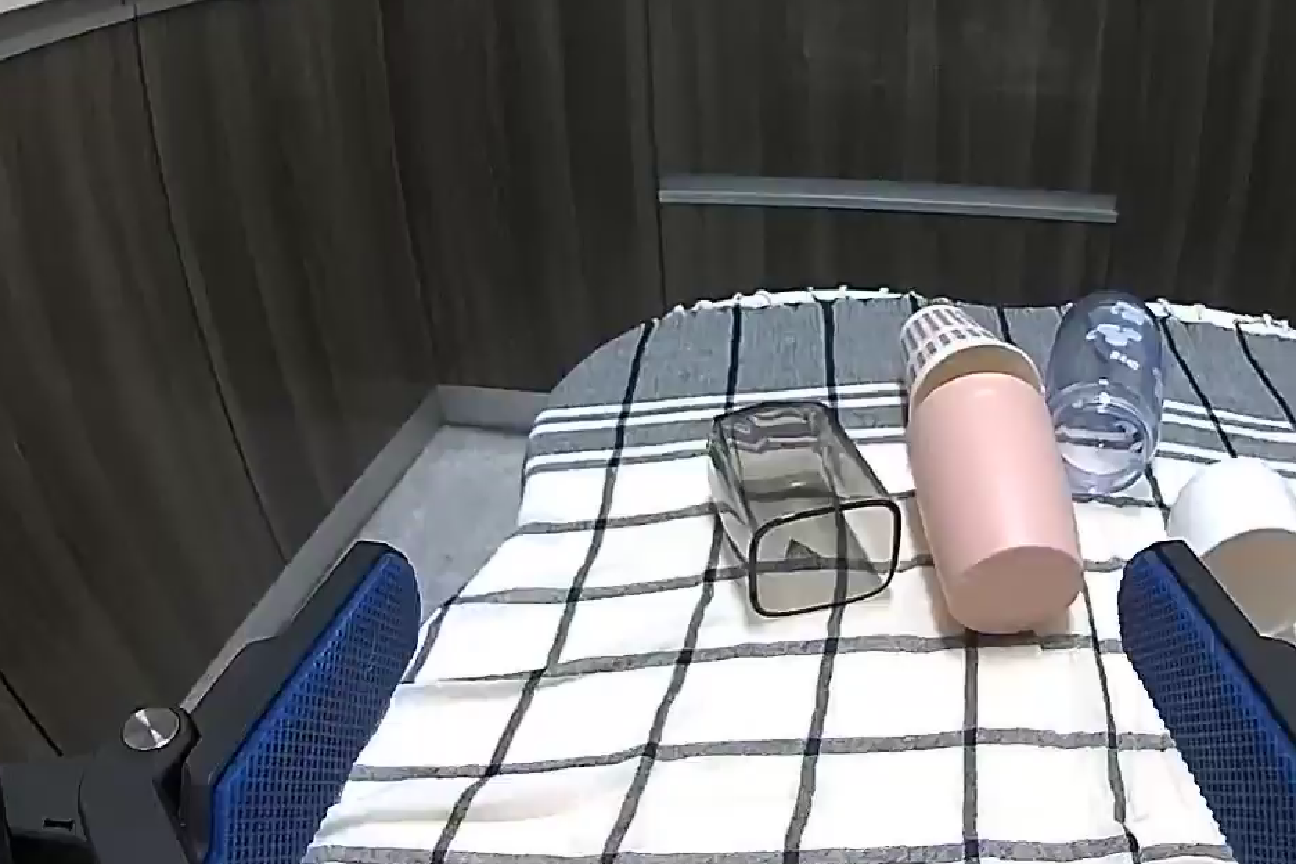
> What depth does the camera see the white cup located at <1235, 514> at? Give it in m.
0.311 m
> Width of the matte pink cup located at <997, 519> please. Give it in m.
0.066 m
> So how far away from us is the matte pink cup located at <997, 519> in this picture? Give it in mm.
329 mm
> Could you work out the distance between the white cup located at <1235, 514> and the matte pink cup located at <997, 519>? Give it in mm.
104 mm
